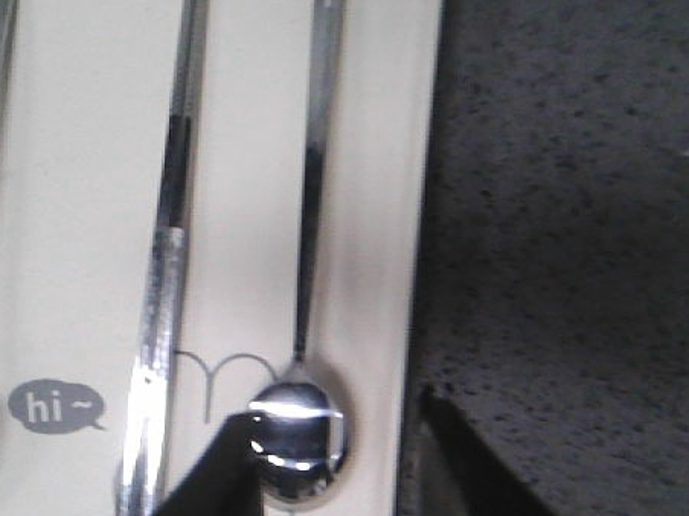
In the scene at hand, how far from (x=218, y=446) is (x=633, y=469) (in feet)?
0.600

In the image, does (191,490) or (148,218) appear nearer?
(191,490)

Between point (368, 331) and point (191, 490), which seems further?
point (368, 331)

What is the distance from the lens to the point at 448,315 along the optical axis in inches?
9.45

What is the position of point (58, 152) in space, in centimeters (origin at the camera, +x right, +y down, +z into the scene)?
(-9.2, -3.4, 24.1)

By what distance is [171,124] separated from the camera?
0.781 ft

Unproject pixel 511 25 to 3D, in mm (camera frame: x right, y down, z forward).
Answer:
(52, -72, 235)

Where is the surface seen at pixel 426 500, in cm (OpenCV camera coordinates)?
(1.2, 3.5, 10.9)

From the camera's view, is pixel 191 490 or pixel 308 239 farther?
pixel 308 239

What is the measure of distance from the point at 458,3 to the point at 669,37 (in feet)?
0.214

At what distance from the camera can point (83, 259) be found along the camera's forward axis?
24.3 centimetres

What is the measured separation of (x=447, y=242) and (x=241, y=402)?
8.4cm

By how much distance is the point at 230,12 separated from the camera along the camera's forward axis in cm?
23.7

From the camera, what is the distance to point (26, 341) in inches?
9.64

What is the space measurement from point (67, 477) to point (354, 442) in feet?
0.314

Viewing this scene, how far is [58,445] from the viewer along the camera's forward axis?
9.71 inches

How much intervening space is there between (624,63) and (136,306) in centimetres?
17.2

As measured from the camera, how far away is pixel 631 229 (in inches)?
9.33

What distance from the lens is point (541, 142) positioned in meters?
0.237

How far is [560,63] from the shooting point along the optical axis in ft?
0.773

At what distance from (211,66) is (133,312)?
83 millimetres
